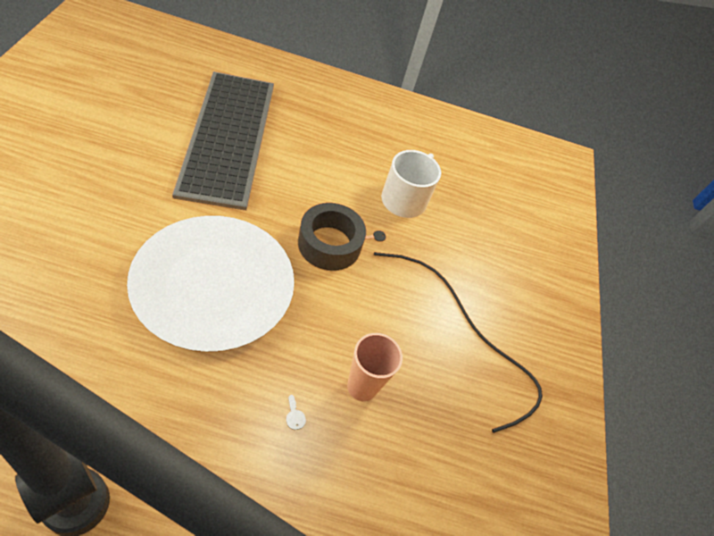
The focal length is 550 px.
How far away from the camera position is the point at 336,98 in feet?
4.006

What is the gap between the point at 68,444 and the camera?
0.392 metres

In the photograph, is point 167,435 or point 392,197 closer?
point 167,435

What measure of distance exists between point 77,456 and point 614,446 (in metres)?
1.825

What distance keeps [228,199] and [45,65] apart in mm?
502

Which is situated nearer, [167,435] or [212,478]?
[212,478]

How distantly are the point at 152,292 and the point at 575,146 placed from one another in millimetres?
991

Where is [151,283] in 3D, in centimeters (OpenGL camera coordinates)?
(-32.1, -2.4, -86.0)

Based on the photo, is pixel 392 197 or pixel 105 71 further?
pixel 105 71

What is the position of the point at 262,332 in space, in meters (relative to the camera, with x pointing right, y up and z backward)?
(-0.143, -0.098, -0.838)

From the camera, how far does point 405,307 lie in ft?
3.083

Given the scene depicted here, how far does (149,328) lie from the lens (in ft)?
2.645

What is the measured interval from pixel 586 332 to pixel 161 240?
752 millimetres

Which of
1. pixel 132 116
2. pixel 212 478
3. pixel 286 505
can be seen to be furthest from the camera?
pixel 132 116

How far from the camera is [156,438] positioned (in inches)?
16.40

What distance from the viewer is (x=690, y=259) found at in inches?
94.59

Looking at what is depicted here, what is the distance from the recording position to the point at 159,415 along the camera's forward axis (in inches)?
29.90

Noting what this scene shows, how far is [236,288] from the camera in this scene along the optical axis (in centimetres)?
89.3

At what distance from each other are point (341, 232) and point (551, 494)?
0.542 m

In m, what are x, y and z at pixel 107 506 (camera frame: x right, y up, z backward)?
(-0.305, -0.291, -0.675)

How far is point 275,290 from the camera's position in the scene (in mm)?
894

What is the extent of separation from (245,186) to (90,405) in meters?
0.655

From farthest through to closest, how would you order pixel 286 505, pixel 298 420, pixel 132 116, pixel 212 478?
1. pixel 132 116
2. pixel 298 420
3. pixel 286 505
4. pixel 212 478
